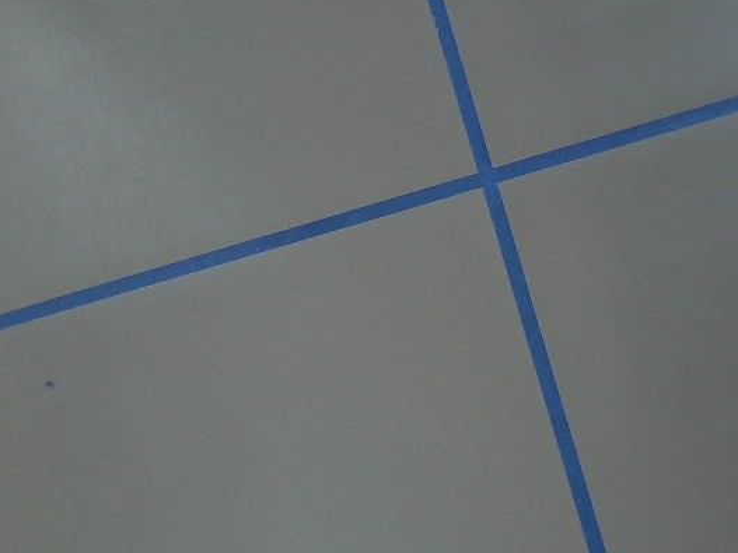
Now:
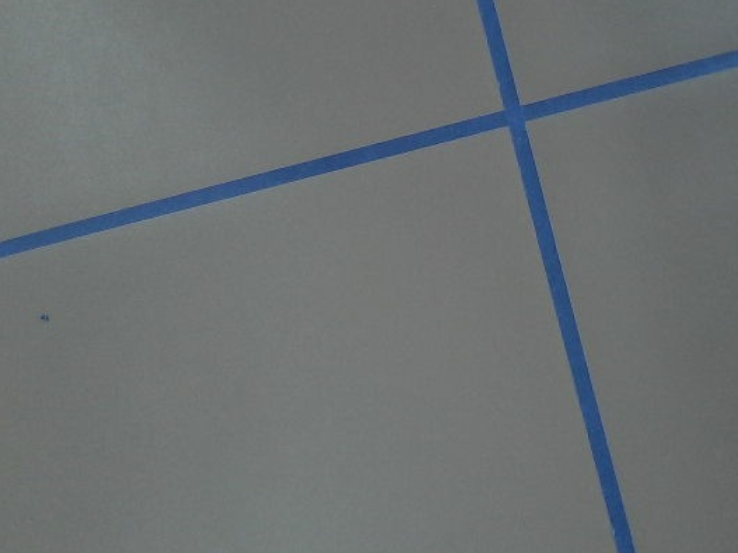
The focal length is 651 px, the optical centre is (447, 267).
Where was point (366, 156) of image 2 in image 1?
[349, 220]
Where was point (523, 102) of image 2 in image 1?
[495, 165]
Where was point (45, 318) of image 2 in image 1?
[49, 384]
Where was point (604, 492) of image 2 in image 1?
[587, 536]
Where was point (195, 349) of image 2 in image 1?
[191, 409]
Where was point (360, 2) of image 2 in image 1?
[339, 76]
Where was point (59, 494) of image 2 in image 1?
out of view
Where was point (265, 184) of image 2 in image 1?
[254, 249]
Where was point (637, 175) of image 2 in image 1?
[606, 230]
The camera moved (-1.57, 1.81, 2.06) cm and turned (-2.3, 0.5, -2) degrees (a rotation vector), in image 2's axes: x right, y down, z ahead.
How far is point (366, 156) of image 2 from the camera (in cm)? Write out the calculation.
Match in image 1: (349, 220)
Lens distortion: small
Without the rotation = (349, 220) rotated by (2.3, -0.5, 2) degrees = (345, 190)
Parallax in y = 190 - 156 = 34 px
Pixels from centre = 190 - 267 = -77 px
Depth = (focal length * move down - pixels from centre * move ahead) / parallax = (651 * 1.81 - (-77) * 2.06) / 34 = (1178.31 - (-158.62)) / 34 = 1336.93 / 34 = 39.3 cm
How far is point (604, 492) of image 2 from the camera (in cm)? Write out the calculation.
Match in image 1: (587, 536)
Lens distortion: small
Without the rotation = (587, 536) rotated by (2.3, -0.5, 2) degrees = (570, 510)
Parallax in x = 570 - 604 = -34 px
Pixels from centre = 570 - 447 = 123 px
Depth = (focal length * move right - pixels from centre * move ahead) / parallax = (651 * (-1.57) - 123 * 2.06) / (-34) = (-1022.07 - 253.38) / (-34) = -1275.45 / (-34) = 37.5 cm
